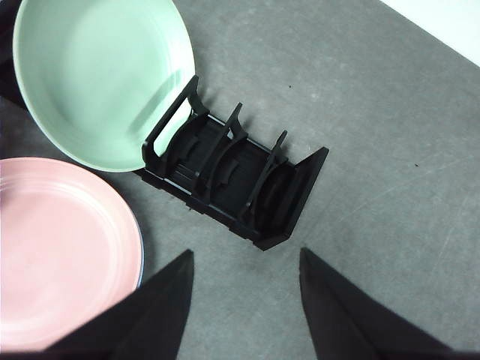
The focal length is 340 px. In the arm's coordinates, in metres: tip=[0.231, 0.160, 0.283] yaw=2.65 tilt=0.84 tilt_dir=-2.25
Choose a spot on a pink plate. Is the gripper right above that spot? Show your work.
Pink plate: pixel (72, 250)
Going straight down, the gripper lands at: (191, 312)
Error right in the image ≈ -0.123 m
Error up in the image ≈ 0.053 m
Image right, in the arm's axes = (cos(yaw), sin(yaw)) = (cos(2.65), sin(2.65)) = (-0.882, 0.472)
Image up, in the arm's axes = (-sin(yaw), cos(yaw)) = (-0.472, -0.882)
Move = error right × image right + error up × image up = -0.123 × (-0.882, 0.472) + 0.053 × (-0.472, -0.882) = (0.083, -0.105) m
New position = tip + move = (0.231, 0.160) + (0.083, -0.105) = (0.314, 0.055) m
Length of the move = √(0.083² + (-0.105)²) = 0.134 m
Lined up (within 0.02 m)? 0.134 ≥ 0.02, so no
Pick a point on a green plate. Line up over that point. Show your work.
Green plate: pixel (102, 65)
Going straight down, the gripper lands at: (191, 312)
Error right in the image ≈ -0.113 m
Error up in the image ≈ 0.220 m
Image right, in the arm's axes = (cos(yaw), sin(yaw)) = (cos(2.65), sin(2.65)) = (-0.882, 0.472)
Image up, in the arm's axes = (-sin(yaw), cos(yaw)) = (-0.472, -0.882)
Move = error right × image right + error up × image up = -0.113 × (-0.882, 0.472) + 0.220 × (-0.472, -0.882) = (-0.004, -0.247) m
New position = tip + move = (0.231, 0.160) + (-0.004, -0.247) = (0.227, -0.087) m
Length of the move = √((-0.004)² + (-0.247)²) = 0.247 m
Lined up before moving (within 0.02 m)? 0.247 ≥ 0.02, so no
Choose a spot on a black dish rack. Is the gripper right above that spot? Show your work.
Black dish rack: pixel (238, 181)
Going straight down, the gripper lands at: (191, 312)
Error right in the image ≈ 0.045 m
Error up in the image ≈ 0.150 m
Image right, in the arm's axes = (cos(yaw), sin(yaw)) = (cos(2.65), sin(2.65)) = (-0.882, 0.472)
Image up, in the arm's axes = (-sin(yaw), cos(yaw)) = (-0.472, -0.882)
Move = error right × image right + error up × image up = 0.045 × (-0.882, 0.472) + 0.150 × (-0.472, -0.882) = (-0.110, -0.111) m
New position = tip + move = (0.231, 0.160) + (-0.110, -0.111) = (0.121, 0.049) m
Length of the move = √((-0.110)² + (-0.111)²) = 0.156 m
Lined up (within 0.02 m)? 0.156 ≥ 0.02, so no
